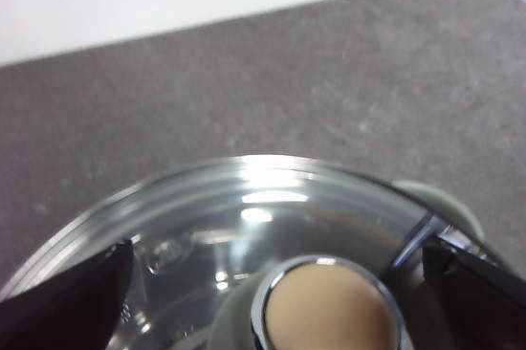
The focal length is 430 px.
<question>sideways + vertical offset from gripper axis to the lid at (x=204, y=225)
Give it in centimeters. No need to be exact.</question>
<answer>4 cm to the left, 5 cm down</answer>
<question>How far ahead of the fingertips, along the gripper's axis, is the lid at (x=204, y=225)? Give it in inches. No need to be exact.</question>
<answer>4 in</answer>
